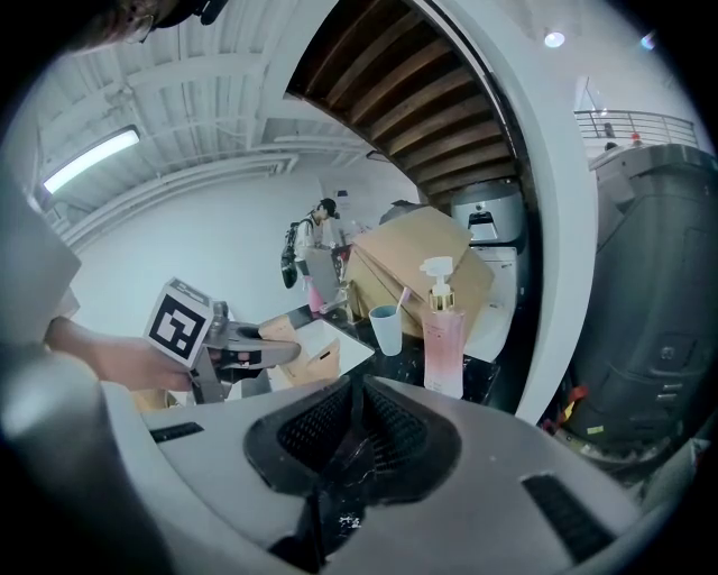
Question: Range to point x=491, y=328? Answer in cm. Digits only.
Answer: 55.7

Question: how far between point x=303, y=188 and point x=284, y=169
Answer in cm. Digits only.
Answer: 43.6

Question: With point x=390, y=286 as zero, what's the depth of point x=284, y=169? Answer in cm. Digits only.
Answer: 169.0

Question: Depth reading at point x=357, y=430? Answer in cm. Digits only.
Answer: 26.4

Question: Which has the larger distance to the camera, point x=303, y=188 or point x=367, y=256?
Answer: point x=303, y=188

